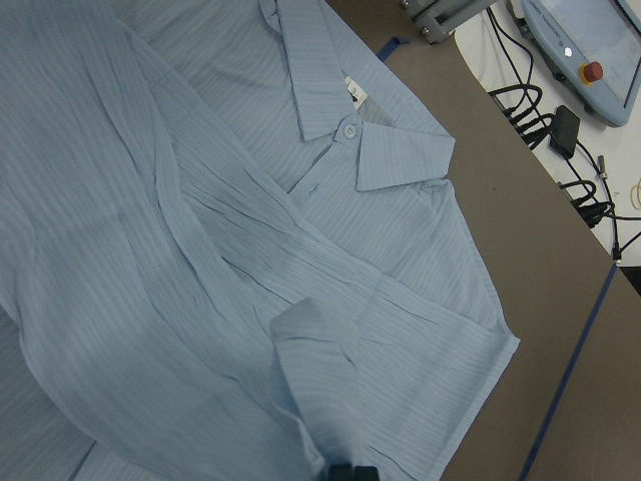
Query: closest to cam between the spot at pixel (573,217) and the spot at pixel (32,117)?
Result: spot at pixel (32,117)
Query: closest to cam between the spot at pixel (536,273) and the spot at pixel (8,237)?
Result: spot at pixel (8,237)
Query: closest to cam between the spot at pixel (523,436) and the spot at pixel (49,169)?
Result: spot at pixel (49,169)
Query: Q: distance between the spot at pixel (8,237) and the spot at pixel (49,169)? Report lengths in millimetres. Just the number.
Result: 50
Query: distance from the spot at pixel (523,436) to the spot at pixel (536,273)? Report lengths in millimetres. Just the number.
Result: 176
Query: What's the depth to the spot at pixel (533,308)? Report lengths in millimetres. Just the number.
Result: 517
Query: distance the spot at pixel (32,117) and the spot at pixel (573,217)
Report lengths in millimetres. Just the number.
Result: 562
